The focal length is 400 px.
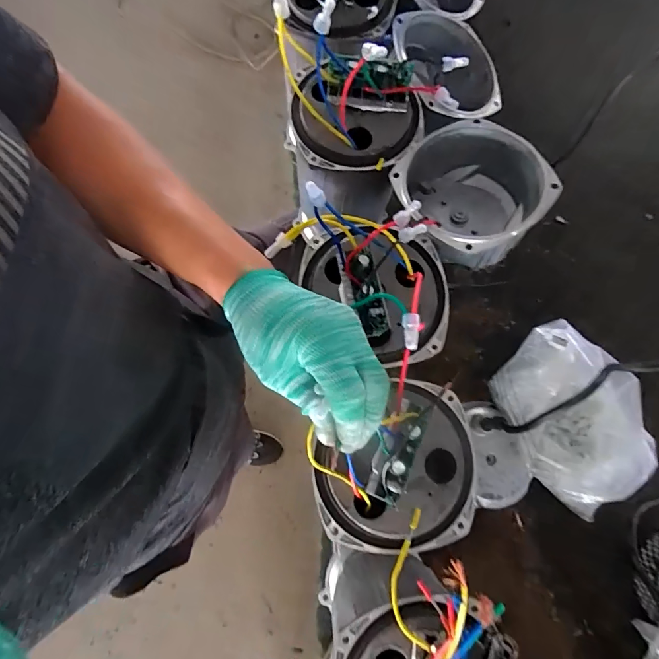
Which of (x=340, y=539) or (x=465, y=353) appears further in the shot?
(x=465, y=353)

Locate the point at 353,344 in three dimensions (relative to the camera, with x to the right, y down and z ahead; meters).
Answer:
(0.016, 0.010, 0.262)

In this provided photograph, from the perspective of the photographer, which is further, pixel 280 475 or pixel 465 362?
pixel 280 475

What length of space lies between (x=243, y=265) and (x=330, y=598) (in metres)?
0.436

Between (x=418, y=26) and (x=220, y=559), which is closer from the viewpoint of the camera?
(x=418, y=26)

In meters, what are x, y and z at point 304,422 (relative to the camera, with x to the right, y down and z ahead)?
(-0.082, 0.311, 1.318)

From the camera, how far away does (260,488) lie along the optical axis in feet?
4.278

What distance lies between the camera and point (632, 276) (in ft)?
2.156

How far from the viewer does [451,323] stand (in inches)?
23.29

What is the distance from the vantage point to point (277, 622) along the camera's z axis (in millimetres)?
1218

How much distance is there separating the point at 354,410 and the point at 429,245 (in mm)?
197

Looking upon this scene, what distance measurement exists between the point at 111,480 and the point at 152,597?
1269mm

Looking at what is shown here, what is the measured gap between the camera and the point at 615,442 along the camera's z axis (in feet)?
1.609

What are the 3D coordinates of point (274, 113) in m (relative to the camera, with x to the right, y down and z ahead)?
(-0.236, -0.924, 1.695)

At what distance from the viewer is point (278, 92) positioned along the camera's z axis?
5.393 ft

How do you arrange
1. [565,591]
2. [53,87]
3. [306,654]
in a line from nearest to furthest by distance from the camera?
[53,87] → [565,591] → [306,654]

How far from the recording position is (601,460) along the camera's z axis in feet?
1.580

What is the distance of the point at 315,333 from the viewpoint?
0.254 meters

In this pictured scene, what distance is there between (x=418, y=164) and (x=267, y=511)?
47.04 inches

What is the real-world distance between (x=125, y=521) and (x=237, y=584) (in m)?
1.172

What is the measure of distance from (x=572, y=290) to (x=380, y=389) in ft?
1.690

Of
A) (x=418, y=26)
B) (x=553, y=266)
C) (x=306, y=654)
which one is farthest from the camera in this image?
(x=306, y=654)

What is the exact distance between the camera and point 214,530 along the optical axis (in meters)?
1.239
